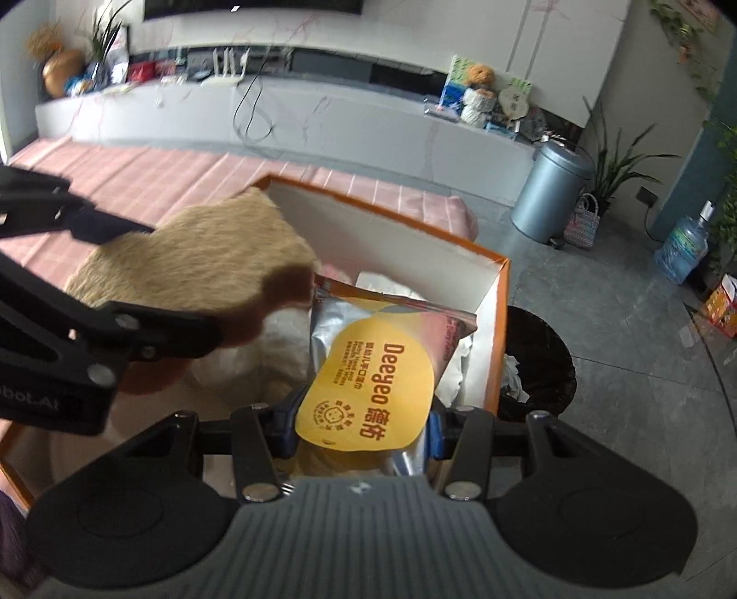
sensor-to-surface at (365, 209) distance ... 0.3 m
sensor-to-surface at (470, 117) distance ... 1.3 m
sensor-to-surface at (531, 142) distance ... 1.3 m
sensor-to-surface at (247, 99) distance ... 1.3 m
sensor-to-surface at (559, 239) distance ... 1.4 m
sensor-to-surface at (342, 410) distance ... 0.1 m
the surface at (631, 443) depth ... 0.8 m
